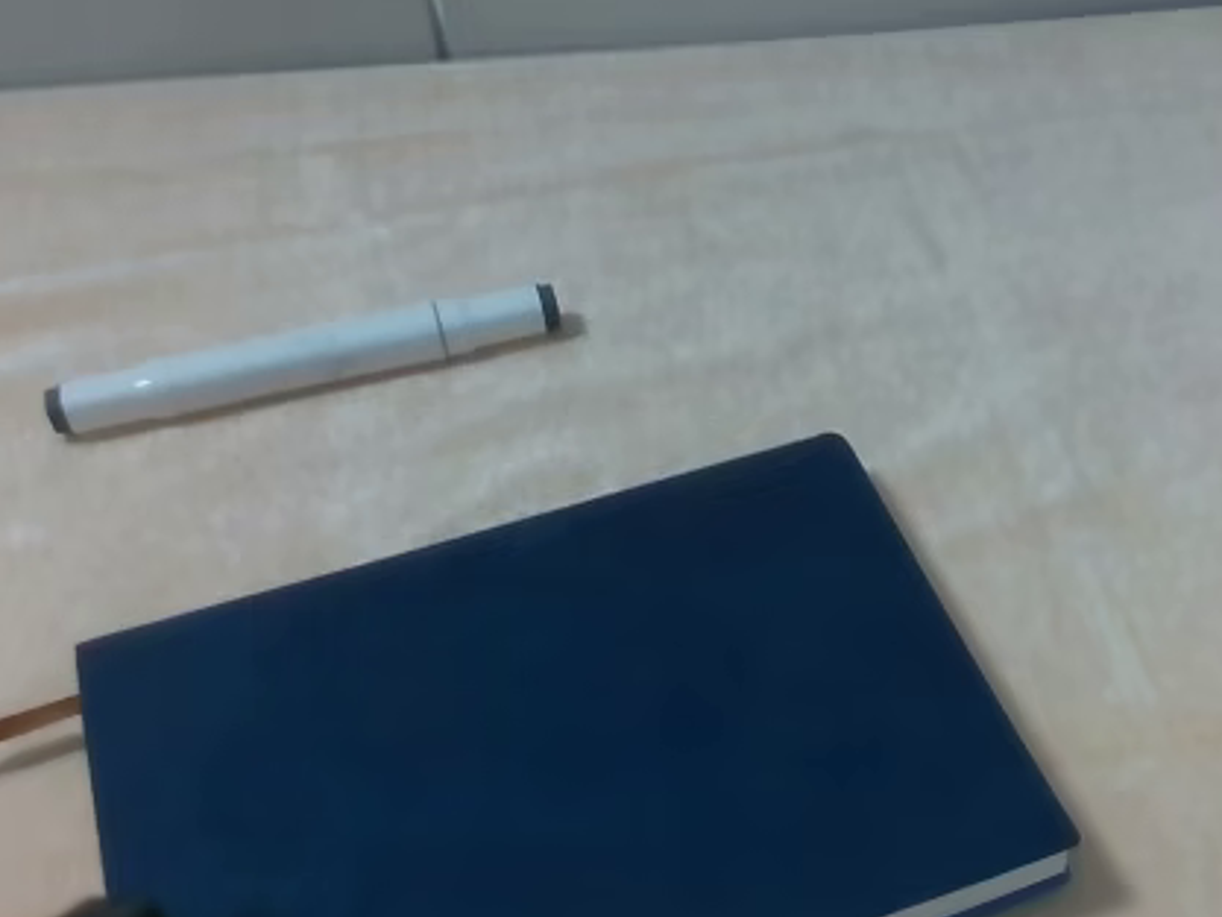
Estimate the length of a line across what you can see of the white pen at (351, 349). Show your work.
Real size ≈ 14.8 cm
Edges: (47, 415), (557, 305)
Apparent size = sqrt((557 - 47)^2 + (415 - 305)^2) = 522 px
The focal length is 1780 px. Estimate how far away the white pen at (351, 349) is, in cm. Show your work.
Depth = focal length * real size / apparent size = 1780 * 14.8 / 522 = 50.5 cm
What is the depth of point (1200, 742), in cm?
44.4
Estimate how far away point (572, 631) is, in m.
0.450
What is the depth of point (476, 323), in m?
0.534
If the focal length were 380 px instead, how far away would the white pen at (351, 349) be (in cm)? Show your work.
Depth = focal length * real size / apparent size = 380 * 14.8 / 522 = 10.8 cm
